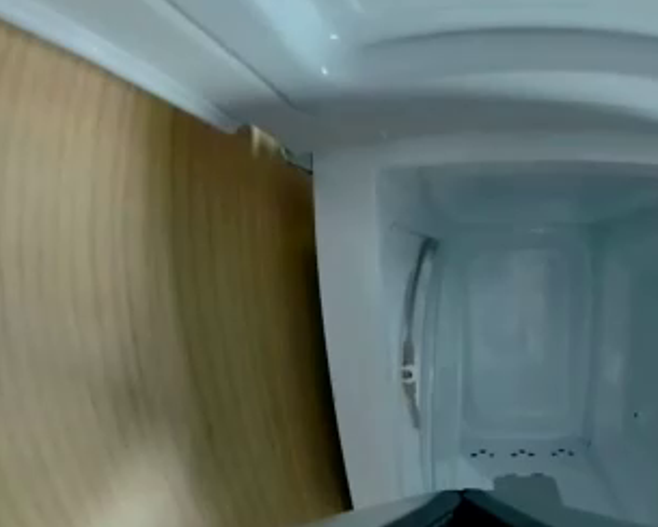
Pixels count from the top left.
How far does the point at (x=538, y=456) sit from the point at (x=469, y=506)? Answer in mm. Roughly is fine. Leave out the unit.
318
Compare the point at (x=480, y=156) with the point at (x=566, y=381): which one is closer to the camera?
point at (x=480, y=156)
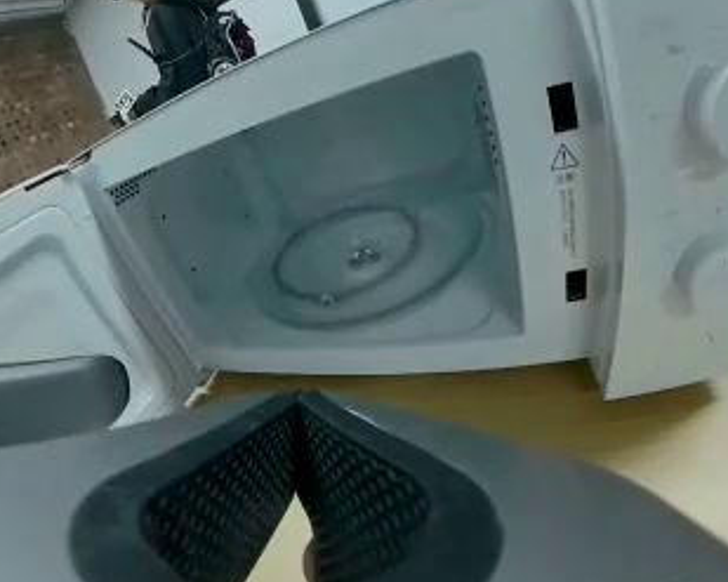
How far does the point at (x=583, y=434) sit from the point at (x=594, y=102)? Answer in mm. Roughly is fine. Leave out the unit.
181
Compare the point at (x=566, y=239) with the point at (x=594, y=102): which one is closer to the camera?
point at (x=594, y=102)
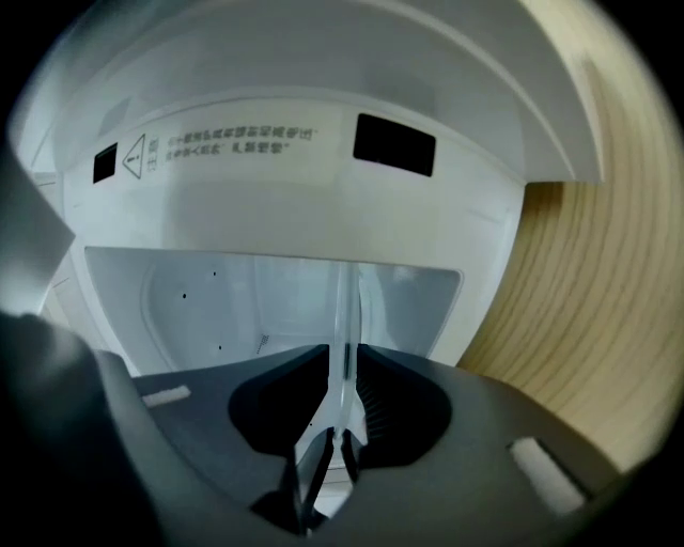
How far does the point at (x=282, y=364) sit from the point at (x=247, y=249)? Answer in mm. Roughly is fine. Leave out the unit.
60
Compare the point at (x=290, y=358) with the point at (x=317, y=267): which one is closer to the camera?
point at (x=290, y=358)
